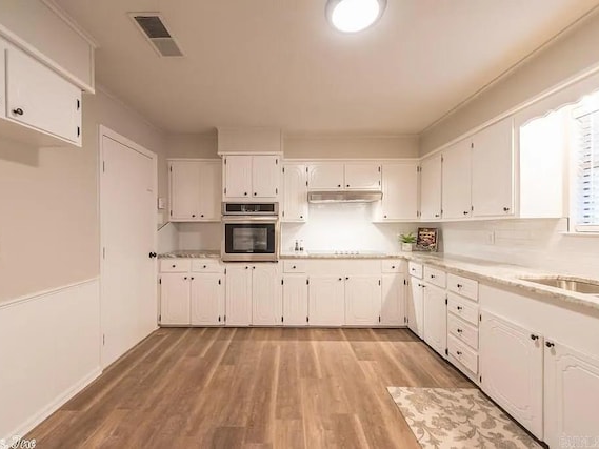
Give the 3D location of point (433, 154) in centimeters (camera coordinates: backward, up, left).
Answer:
(-355, 87, -164)

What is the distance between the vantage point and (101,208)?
241 cm

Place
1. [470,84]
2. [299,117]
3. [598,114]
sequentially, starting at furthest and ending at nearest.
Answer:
1. [299,117]
2. [470,84]
3. [598,114]

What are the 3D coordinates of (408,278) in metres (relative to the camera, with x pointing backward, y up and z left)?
(-3.52, -0.66, -1.33)

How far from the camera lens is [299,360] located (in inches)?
107

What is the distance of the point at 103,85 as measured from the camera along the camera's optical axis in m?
2.44

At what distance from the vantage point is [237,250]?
11.6ft

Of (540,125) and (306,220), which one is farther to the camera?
(306,220)

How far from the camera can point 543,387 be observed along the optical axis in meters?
1.65

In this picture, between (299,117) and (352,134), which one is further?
(352,134)

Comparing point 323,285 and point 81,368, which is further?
point 323,285

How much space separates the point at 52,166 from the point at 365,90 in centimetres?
260

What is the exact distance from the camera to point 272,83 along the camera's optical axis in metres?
2.46

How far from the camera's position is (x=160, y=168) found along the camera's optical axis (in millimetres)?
3580

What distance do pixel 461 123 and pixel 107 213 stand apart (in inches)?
143

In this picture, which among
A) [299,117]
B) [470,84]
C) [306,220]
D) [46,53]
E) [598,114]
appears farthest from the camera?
[306,220]

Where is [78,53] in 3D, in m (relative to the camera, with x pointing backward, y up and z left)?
(-1.72, 1.08, 1.40)

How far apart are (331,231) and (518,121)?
242cm

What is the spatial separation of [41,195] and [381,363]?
10.0ft

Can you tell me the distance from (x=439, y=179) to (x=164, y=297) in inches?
144

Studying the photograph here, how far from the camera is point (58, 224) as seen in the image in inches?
76.9

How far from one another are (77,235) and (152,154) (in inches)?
60.4

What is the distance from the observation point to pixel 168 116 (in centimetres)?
318
